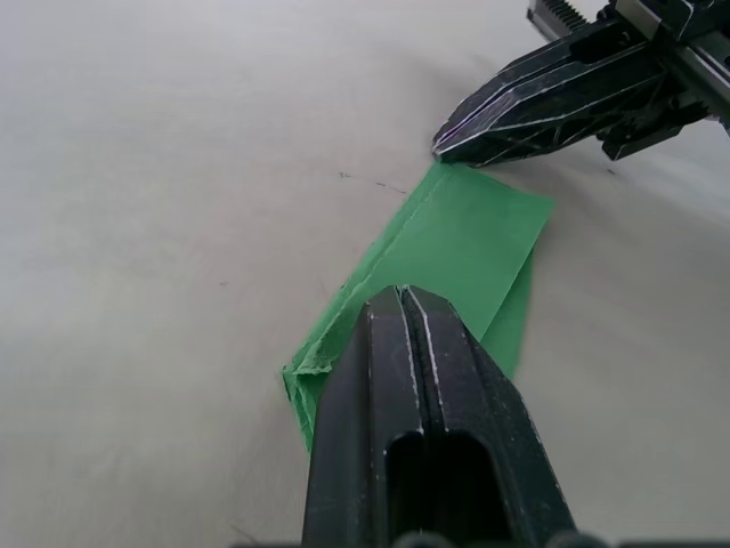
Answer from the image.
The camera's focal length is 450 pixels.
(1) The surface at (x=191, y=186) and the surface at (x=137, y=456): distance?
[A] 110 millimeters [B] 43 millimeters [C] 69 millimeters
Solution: C
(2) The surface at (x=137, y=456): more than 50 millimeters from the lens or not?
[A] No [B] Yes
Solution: B
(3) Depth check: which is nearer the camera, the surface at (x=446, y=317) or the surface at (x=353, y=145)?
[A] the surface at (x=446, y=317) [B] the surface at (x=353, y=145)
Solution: A
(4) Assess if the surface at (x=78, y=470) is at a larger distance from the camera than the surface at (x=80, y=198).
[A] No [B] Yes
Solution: A
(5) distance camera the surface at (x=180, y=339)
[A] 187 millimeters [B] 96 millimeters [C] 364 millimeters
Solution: B
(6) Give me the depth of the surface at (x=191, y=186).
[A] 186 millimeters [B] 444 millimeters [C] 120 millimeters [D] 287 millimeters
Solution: C
